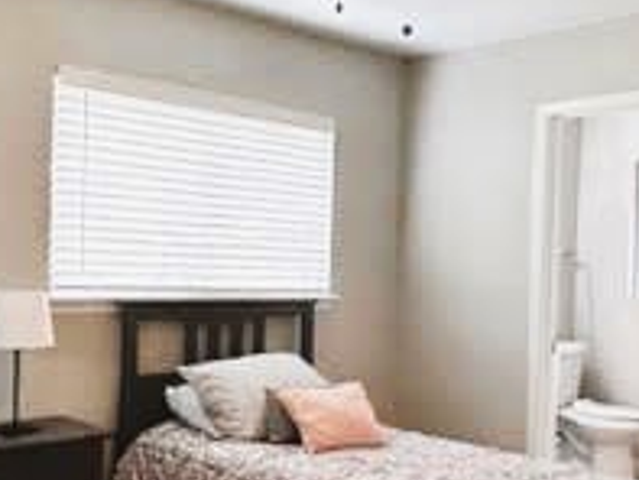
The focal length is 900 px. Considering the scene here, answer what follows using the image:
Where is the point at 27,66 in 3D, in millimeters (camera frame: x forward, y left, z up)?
(3549, 1138, 669)

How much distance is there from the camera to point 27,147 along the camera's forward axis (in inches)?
140

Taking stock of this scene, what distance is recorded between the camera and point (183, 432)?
364cm

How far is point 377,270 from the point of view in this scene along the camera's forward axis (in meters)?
4.93

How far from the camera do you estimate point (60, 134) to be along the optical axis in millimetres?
3653

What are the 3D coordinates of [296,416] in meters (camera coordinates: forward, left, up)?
(3.47, 0.09, -0.69)

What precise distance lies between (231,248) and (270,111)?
687 millimetres

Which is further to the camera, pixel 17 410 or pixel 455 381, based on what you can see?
pixel 455 381

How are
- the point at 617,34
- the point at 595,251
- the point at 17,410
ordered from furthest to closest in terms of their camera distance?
the point at 595,251, the point at 617,34, the point at 17,410

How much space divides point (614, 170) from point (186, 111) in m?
3.03

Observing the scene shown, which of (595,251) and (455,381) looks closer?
(455,381)

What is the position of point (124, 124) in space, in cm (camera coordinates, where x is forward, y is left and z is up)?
(385, 83, 48)

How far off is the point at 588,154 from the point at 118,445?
369 cm

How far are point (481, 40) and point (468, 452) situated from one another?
2217 millimetres

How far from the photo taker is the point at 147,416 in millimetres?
3841

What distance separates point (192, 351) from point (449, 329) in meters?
1.46

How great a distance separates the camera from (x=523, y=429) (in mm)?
4432

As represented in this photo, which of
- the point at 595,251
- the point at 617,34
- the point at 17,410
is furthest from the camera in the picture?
the point at 595,251

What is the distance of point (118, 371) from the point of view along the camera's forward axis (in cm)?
380

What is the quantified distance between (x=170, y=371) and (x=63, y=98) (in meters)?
1.25

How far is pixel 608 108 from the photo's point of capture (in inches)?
167

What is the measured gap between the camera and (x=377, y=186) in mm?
4932

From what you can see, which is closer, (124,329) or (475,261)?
(124,329)
